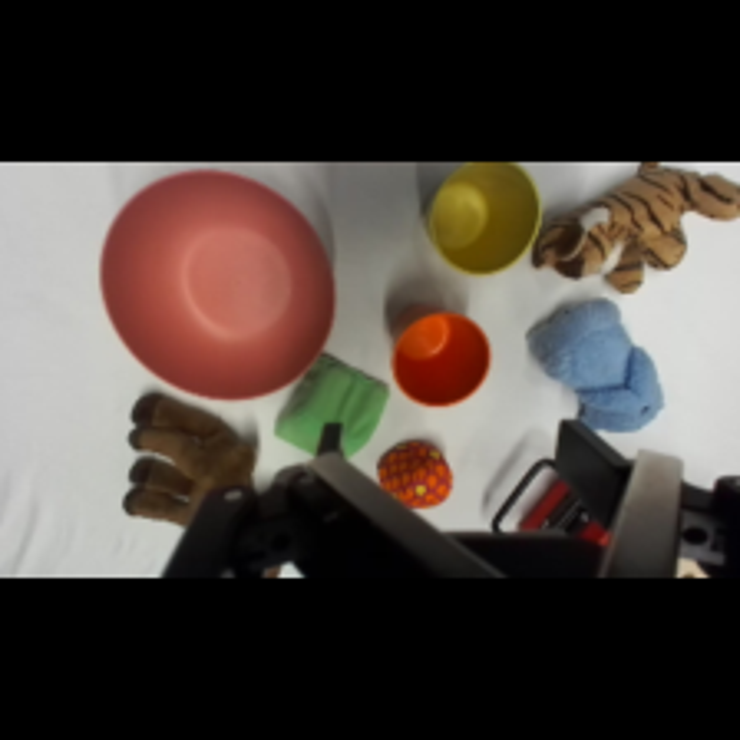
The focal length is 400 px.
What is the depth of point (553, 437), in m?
0.446
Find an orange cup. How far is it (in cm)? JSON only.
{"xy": [441, 358], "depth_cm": 38.8}
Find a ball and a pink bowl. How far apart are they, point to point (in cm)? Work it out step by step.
Ball: pixel (414, 474), depth: about 39.2 cm
Pink bowl: pixel (216, 282), depth: about 36.0 cm
Offset in the image plane: about 25.7 cm
Depth offset = 39.2 - 36.0 = 3.2 cm
Distance = sqrt(offset in the image plane^2 + depth offset^2) = sqrt(25.7^2 + 3.2^2) = 25.9 cm
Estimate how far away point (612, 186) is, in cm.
35.6
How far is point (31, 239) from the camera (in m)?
0.340
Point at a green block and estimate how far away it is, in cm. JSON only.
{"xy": [332, 407], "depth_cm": 37.2}
